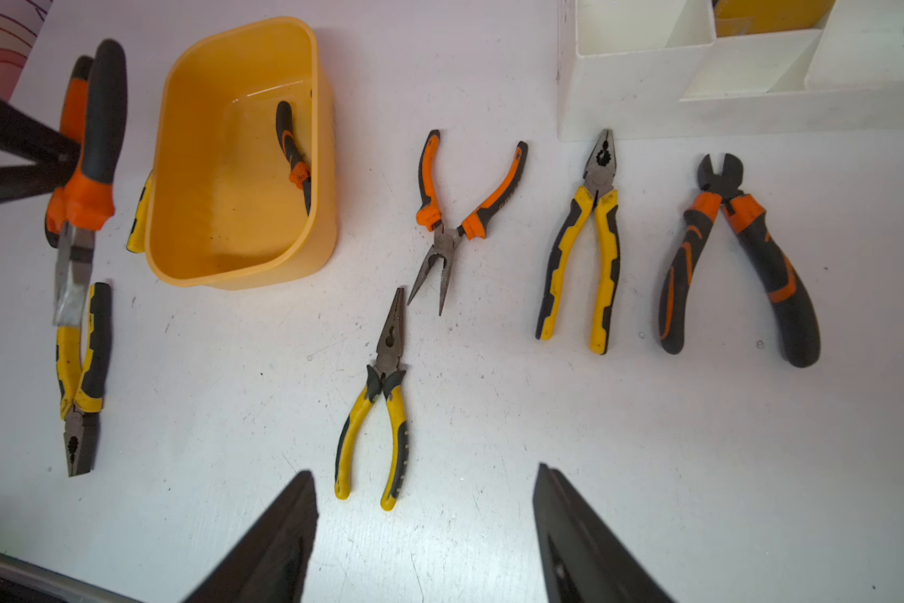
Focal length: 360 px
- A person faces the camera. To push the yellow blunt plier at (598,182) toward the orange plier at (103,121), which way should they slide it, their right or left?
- right
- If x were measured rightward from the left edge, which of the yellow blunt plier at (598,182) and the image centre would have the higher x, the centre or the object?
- the object
